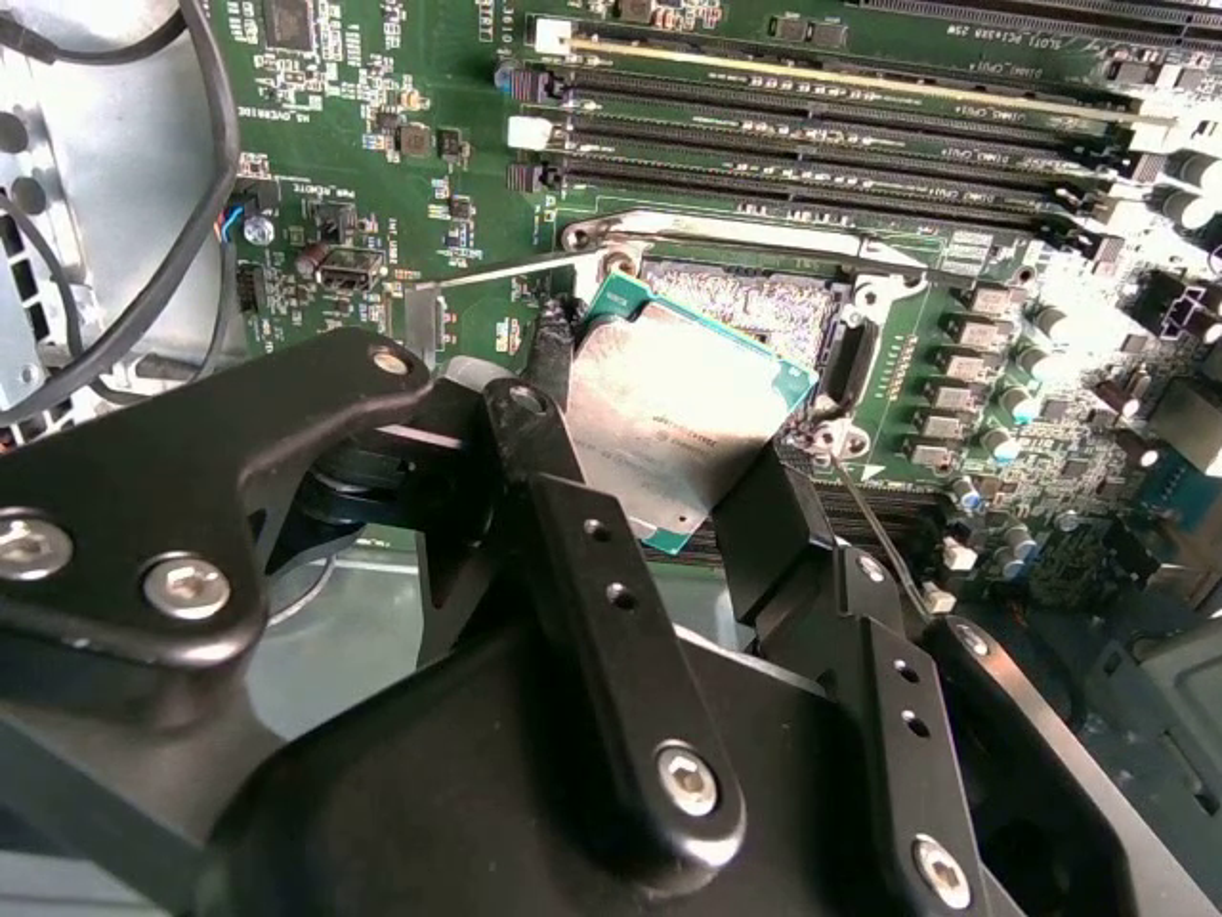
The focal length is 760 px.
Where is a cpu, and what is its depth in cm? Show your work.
Location: (659, 394)
Edge pixels: (569, 374), (746, 465)
Apparent size = √((746 − 569)² + (465 − 374)²) = 199 px
True size ≈ 4.0 cm
Distance = focal length × true size / apparent size = 760 × 4.0 / 199 = 15.3 cm
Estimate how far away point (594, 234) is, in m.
0.204
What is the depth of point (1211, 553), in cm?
23.7
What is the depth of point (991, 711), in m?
0.103
